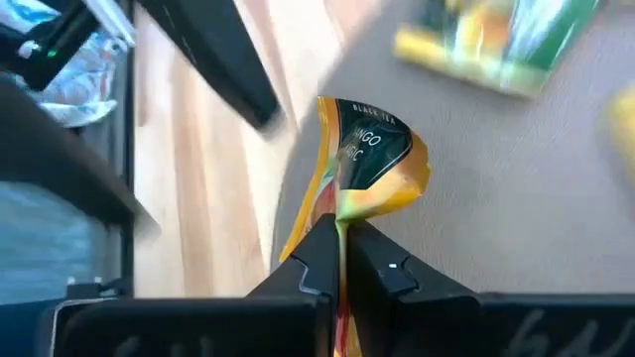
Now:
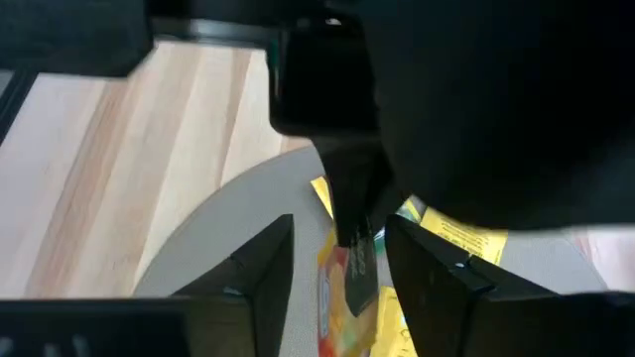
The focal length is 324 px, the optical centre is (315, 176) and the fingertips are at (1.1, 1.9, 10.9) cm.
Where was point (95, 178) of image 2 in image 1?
[197, 198]
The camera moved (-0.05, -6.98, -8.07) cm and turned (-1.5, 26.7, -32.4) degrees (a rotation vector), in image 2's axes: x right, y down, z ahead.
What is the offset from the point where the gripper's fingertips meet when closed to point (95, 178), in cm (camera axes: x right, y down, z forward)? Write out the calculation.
In image 1: (197, 198)
Lens distortion: small
Corrected for the turn = (197, 198) rotated by (1.5, -26.7, 32.4) degrees = (-6, 53)
Parallax in y = 53 − 178 = -125 px
Pixels from centre = 53 − 176 = -123 px
Depth = (focal length × move down − pixels from centre × move ahead) ÷ parallax = (324 × (-6.98) − (-123) × (-8.07)) ÷ (-125) = (-2261.52 − 992.61) ÷ (-125) = -3254.13 ÷ (-125) = 26.0 cm
Right of the camera ≈ -17.8 cm
Down from the camera ≈ 0.2 cm
From the fingertips = (right, down, depth) − fingertips = (-17.8, 0.2, 26.0) − (1.1, 1.9, 10.9) = (-18.9, -1.7, 15.1) cm
Would the fingertips close on that exact spot? no
